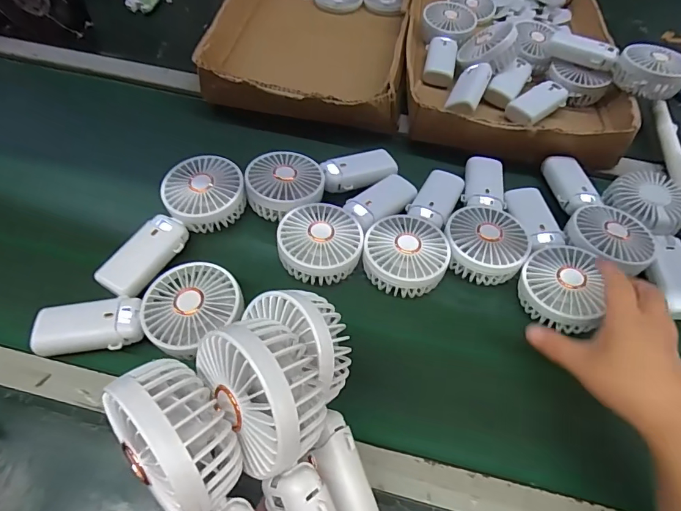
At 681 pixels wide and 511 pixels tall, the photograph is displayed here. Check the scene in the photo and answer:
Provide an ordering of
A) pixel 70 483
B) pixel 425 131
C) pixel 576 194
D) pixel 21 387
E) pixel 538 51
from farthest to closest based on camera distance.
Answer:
pixel 538 51 > pixel 425 131 > pixel 576 194 > pixel 21 387 > pixel 70 483

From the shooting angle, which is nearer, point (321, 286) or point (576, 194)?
point (321, 286)

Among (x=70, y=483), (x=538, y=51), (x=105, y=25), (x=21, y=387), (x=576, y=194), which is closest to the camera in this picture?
(x=70, y=483)

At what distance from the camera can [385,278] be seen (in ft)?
1.375

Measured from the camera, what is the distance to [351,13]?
0.757 m

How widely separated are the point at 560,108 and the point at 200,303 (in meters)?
0.565

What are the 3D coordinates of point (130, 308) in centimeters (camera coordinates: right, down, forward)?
(-19.2, 4.8, 39.2)

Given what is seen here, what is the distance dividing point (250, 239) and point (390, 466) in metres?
0.268

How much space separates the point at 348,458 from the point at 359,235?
0.228 m

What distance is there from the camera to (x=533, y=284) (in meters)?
0.425

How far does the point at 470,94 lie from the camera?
57.7 cm

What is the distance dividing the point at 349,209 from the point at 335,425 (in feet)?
0.818

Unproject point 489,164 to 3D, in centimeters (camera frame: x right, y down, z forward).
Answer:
(18.4, -11.3, 53.1)

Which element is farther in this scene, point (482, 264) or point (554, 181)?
point (554, 181)

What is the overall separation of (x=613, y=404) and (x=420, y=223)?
0.235 meters

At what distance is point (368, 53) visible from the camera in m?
0.705

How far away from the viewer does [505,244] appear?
1.452 feet

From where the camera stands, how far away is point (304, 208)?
0.461m

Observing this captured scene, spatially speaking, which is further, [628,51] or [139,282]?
[628,51]

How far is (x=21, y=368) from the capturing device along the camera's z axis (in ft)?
1.209

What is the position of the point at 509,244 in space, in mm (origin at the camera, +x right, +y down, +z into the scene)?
(175, -12, 443)

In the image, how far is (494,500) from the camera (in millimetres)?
343

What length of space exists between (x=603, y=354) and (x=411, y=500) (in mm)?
184
